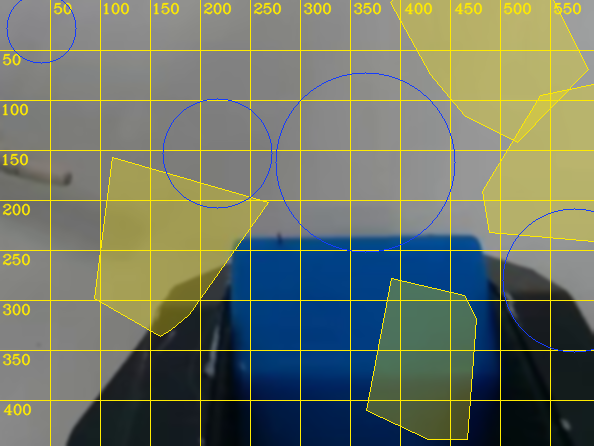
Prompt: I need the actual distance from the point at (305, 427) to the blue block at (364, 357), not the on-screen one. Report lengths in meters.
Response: 0.012 meters

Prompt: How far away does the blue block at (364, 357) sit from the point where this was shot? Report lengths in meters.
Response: 0.071 meters

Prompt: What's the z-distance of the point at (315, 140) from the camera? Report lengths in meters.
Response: 0.120 meters

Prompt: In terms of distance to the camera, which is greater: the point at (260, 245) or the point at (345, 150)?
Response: the point at (345, 150)

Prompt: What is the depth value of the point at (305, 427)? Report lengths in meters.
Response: 0.076 meters

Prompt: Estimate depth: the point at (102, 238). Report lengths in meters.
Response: 0.117 meters

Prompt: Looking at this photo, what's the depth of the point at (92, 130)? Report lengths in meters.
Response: 0.130 meters

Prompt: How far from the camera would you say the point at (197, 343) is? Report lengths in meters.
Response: 0.068 meters

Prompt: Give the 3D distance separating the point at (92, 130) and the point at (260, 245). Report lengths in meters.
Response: 0.064 meters

